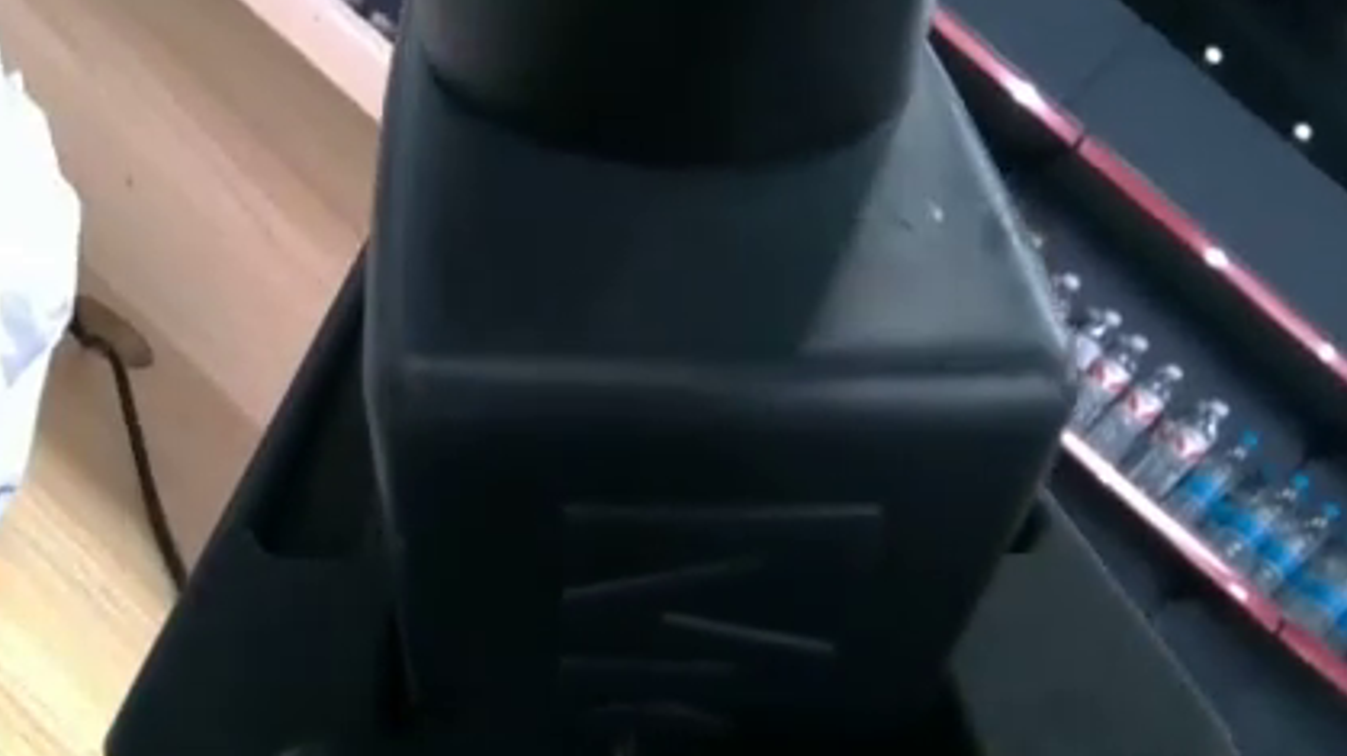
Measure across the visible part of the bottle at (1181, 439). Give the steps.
Real size ≈ 22.5 cm
Edges: (1137, 484), (1219, 403)
Size in pixels = √((1219 - 1137)² + (484 - 403)²) = 115 px
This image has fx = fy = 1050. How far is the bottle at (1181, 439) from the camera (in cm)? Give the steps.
Distance = focal length · real size / size in pixels = 1050 · 22.5 / 115 = 205.4 cm
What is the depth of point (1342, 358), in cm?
181.3
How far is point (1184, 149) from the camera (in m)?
2.044
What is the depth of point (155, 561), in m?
0.367
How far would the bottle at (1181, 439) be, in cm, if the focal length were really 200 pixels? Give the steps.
Distance = focal length · real size / size in pixels = 200 · 22.5 / 115 = 39.1 cm
